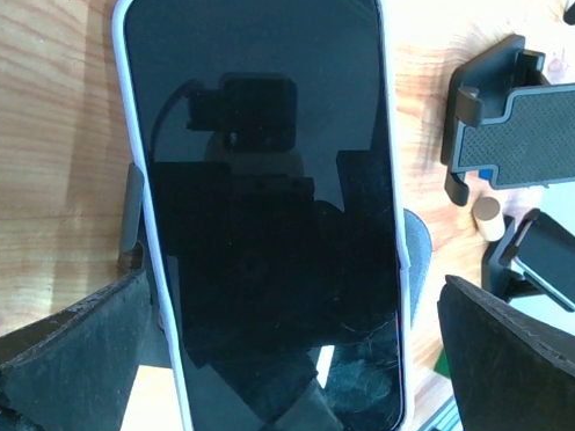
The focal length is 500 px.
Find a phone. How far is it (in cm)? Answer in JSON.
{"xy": [250, 41], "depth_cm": 13.4}
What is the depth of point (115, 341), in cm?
12.0
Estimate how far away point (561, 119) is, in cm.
30.5
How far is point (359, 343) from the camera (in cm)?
15.8
